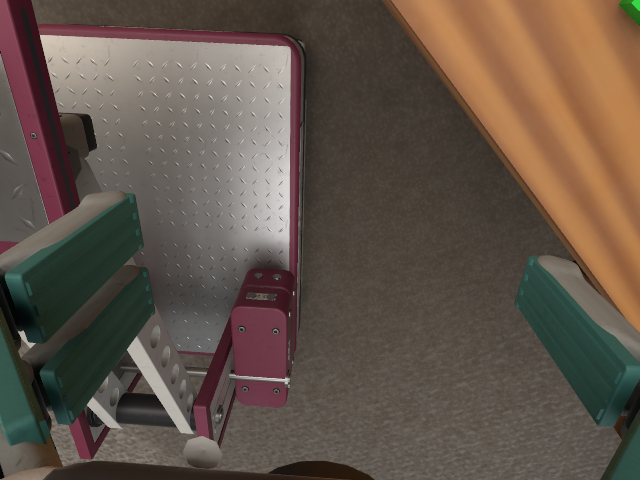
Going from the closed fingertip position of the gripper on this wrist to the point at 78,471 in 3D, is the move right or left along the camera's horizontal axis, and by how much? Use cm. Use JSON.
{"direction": "left", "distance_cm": 1.6}

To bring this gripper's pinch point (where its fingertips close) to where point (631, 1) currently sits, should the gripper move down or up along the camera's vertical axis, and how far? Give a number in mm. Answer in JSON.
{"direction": "up", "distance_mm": 160}

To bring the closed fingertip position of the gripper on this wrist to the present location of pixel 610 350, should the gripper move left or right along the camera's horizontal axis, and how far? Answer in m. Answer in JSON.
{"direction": "right", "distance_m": 0.060}

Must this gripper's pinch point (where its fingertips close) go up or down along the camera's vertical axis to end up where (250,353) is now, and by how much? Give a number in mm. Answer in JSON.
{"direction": "down", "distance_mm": 239}

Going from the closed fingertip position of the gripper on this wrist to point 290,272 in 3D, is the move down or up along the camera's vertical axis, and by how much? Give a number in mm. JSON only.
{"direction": "down", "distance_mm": 68}

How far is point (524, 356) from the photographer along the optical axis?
1.36 metres

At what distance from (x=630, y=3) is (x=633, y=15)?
0.045ft

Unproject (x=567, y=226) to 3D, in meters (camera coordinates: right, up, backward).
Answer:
(0.208, 0.011, -0.344)

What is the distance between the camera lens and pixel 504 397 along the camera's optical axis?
1448 millimetres

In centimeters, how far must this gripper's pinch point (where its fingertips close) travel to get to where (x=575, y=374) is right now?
7.1

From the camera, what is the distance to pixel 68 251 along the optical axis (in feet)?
0.31

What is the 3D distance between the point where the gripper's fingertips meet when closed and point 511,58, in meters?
0.25

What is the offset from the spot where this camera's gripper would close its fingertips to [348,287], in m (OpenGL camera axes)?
(0.085, -0.139, -1.142)

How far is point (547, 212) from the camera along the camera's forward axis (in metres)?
0.34

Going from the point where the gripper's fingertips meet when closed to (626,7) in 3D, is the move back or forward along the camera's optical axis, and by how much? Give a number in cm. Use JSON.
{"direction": "forward", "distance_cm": 13.5}

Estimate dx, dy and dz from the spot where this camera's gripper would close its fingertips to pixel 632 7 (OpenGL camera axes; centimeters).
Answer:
(19.6, 15.8, -13.0)

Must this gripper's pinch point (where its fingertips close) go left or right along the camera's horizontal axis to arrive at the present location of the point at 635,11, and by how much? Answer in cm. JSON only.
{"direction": "right", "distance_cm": 20.0}

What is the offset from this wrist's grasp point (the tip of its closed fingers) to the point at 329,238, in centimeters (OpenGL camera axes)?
(2.4, 1.3, -106.8)
